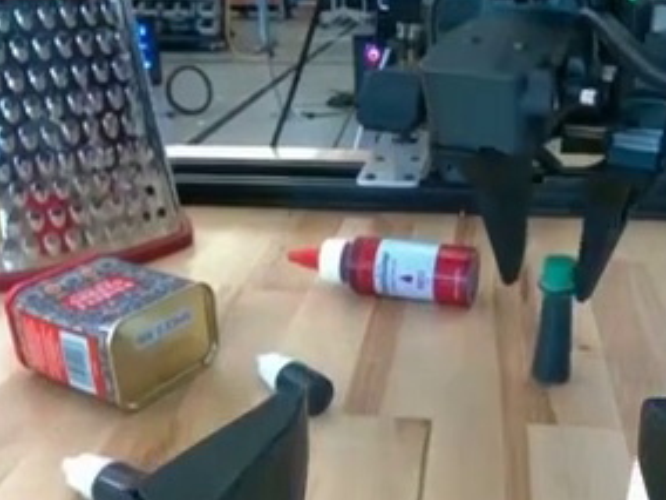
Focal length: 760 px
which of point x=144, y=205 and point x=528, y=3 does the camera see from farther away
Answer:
point x=144, y=205
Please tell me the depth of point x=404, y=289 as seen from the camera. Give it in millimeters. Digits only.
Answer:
454
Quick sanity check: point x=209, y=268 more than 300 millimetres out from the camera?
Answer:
Yes
